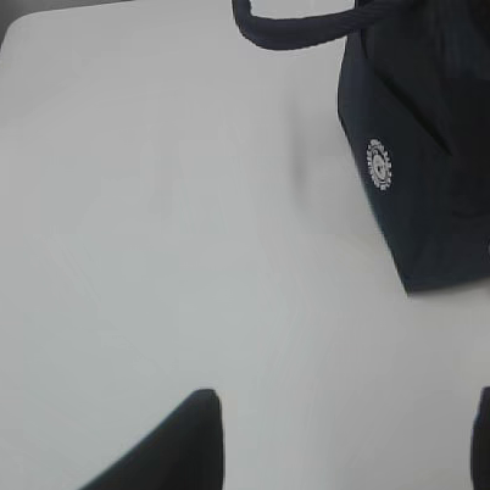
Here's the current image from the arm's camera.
The remaining forward travel before the fingers are even with the bag seen at (477, 104) is 215 millimeters.
The remaining forward travel before the fingers are even with the small white round logo is 313 millimeters.
The remaining forward travel before the fingers are even with the handle strap is 255 millimeters.
Relative to where the gripper currently aims, the handle strap lies 41 millimeters to the left and 76 millimeters up.
The lateral correction needed for the bag seen at (477, 104) is to the right.
